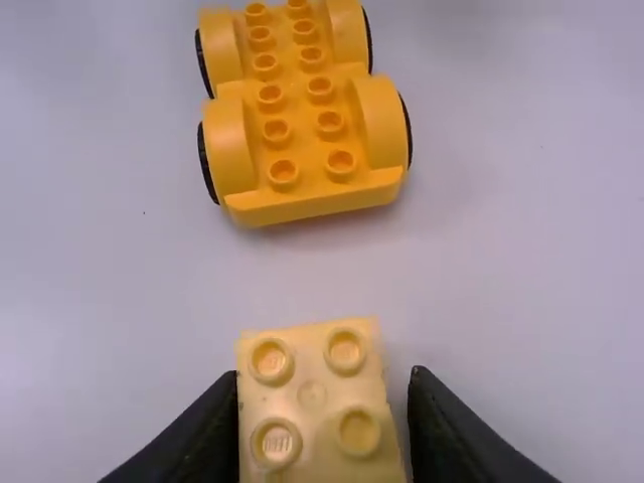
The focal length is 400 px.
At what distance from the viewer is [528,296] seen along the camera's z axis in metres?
0.112

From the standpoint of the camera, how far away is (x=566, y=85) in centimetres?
15.3

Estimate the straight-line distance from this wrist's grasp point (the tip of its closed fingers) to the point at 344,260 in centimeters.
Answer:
4.0

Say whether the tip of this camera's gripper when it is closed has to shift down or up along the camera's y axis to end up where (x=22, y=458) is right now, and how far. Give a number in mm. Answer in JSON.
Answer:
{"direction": "down", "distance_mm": 18}

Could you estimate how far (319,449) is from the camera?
0.079 metres

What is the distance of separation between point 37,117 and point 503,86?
0.187m

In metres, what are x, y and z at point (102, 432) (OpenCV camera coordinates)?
(-0.056, 0.047, 0.099)

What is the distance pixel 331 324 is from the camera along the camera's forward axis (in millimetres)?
90

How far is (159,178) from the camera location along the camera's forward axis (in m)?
0.139

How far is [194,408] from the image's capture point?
73mm

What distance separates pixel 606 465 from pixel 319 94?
0.122 meters

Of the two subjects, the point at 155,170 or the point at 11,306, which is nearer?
the point at 11,306

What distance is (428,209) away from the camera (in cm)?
12.7

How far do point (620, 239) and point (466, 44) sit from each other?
10.1 centimetres

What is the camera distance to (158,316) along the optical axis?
0.114 m

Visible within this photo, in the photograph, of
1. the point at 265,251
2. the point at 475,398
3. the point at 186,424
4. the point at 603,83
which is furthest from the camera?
the point at 603,83

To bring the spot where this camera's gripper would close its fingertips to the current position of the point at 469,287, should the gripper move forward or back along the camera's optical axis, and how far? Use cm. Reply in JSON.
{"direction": "forward", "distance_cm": 1.9}

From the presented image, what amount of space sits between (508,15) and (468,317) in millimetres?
147

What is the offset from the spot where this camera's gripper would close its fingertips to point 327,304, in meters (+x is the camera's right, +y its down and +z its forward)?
(0.001, -0.018, 0.018)

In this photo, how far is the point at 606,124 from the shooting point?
0.142m

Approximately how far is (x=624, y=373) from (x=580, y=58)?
0.127m

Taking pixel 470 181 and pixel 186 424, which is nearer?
pixel 186 424

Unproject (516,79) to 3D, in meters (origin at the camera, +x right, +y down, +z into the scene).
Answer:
(0.077, -0.066, 0.155)

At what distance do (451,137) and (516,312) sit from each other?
0.219ft

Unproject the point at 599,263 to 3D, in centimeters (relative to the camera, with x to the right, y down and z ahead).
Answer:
(8.2, 0.5, 11.6)

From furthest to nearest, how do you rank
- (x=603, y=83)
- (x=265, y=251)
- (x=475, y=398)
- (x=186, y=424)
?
1. (x=603, y=83)
2. (x=265, y=251)
3. (x=475, y=398)
4. (x=186, y=424)
